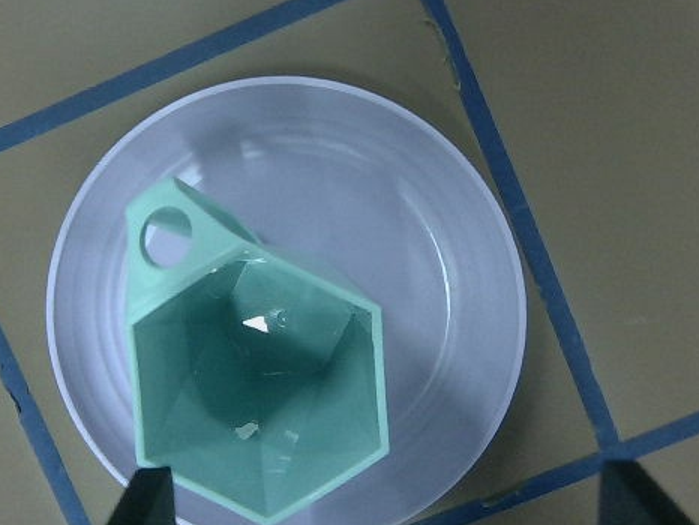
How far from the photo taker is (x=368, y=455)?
0.703ft

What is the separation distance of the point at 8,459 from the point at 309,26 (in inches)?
9.54

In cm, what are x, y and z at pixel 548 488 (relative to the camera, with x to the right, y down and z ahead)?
(9.1, 10.4, 32.8)

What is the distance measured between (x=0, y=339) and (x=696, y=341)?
1.037ft

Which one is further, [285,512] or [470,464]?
[470,464]

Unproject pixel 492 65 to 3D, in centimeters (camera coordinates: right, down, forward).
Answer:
(6.3, -8.7, 30.4)

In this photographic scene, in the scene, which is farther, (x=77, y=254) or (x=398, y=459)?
(x=398, y=459)

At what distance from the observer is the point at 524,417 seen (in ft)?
1.064

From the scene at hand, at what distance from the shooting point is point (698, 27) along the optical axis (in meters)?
0.303

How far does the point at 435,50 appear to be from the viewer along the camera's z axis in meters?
0.302

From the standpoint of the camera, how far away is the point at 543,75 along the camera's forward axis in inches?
11.98

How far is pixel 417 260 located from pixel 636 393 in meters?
0.118

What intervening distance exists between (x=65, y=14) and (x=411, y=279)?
19.2 centimetres

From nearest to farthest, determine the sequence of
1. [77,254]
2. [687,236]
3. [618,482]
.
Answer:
[618,482], [77,254], [687,236]

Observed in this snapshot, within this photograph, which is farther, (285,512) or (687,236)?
(687,236)

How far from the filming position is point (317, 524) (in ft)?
1.011

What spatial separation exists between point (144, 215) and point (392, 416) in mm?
153

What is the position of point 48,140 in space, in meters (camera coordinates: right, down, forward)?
(-0.134, -0.054, 0.304)

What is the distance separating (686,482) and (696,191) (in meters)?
0.134

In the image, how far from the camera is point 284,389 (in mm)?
307

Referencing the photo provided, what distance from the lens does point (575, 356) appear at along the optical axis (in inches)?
12.62

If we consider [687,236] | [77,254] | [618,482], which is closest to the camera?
[618,482]

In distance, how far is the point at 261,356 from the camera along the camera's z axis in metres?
0.314
